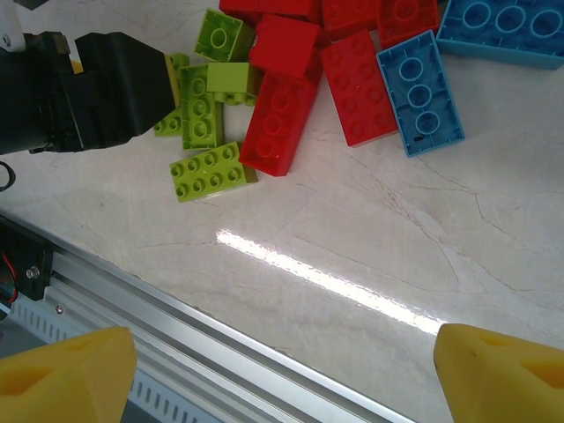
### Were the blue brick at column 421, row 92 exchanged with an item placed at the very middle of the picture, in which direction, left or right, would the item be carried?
right

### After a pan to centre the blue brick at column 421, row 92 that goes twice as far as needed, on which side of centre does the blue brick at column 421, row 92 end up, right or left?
left

